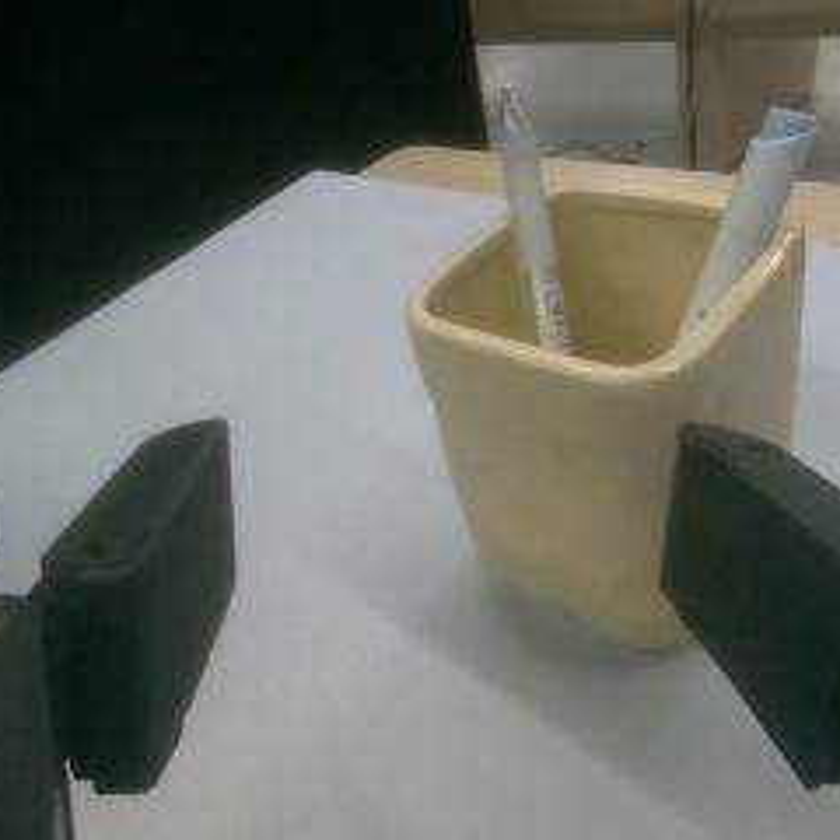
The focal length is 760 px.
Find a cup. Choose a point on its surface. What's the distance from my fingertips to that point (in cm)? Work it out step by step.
Where the fingertips would meet: at (440, 464), depth ~ 11.2 cm
Cup: at (558, 421), depth ~ 18.0 cm
Ahead = object depth - fingertip depth = 18.0 - 11.2 = 6.8 cm
Right of the fingertips ~ 3.3 cm
Down from the fingertips ~ -0.6 cm
Distance = sqrt(ahead**2 + right**2 + down**2) = sqrt(6.8**2 + 3.3**2 + (-0.6)**2) = 7.6 cm
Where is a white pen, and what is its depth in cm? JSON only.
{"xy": [519, 138], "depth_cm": 21.7}
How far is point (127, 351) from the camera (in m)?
0.470
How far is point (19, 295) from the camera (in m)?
1.094
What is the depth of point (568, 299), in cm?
25.2
